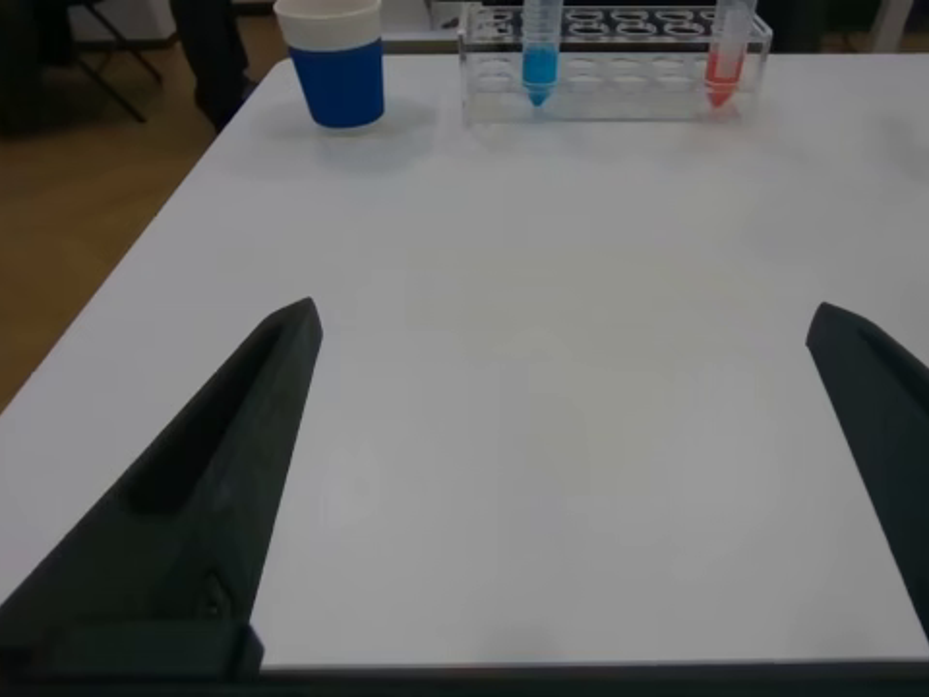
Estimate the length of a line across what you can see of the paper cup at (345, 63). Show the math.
True span ≈ 6.5 cm
Edge pixels: (293, 63), (382, 63)
Span in pixels = 382 - 293 = 89 px
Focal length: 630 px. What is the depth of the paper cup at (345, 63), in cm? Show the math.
Distance from the camera = focal length × true span / span in pixels = 630 × 6.5 / 89 = 46.0 cm
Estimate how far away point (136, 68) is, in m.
2.572
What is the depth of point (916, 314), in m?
0.340
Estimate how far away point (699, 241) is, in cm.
39.1
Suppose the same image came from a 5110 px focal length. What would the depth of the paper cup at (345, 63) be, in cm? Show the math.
Distance from the camera = focal length × true span / span in pixels = 5110 × 6.5 / 89 = 373.2 cm
